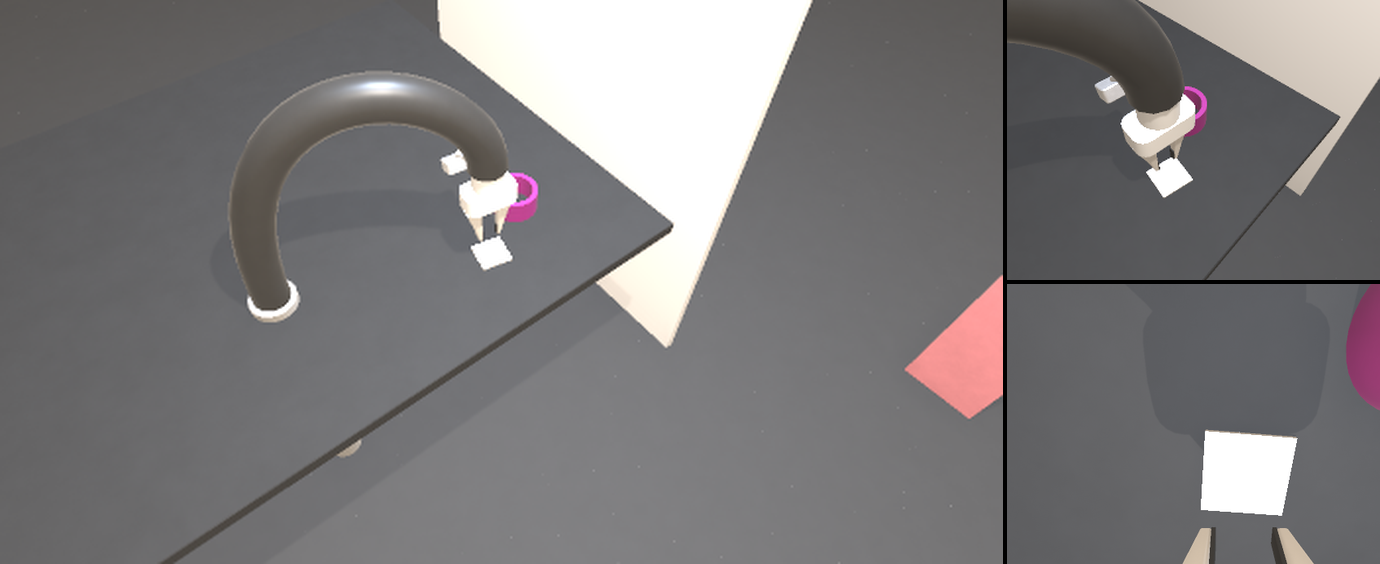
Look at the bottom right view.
> Determine the axial distance between the fingertips and the tile near (1247,472). In metres, please. Reply in plain English.
Around 0.059 m to go.
> What lateral offset do the fingertips have to make up to be aligned with the tile near (1247,472), in metres? Reply in plain English.
Looks like 0.006 m to the right.
> In the end effector frame, what up/down move lines me up with the tile near (1247,472), in metres? Reply in plain English.
Offset is 0.006 m up.
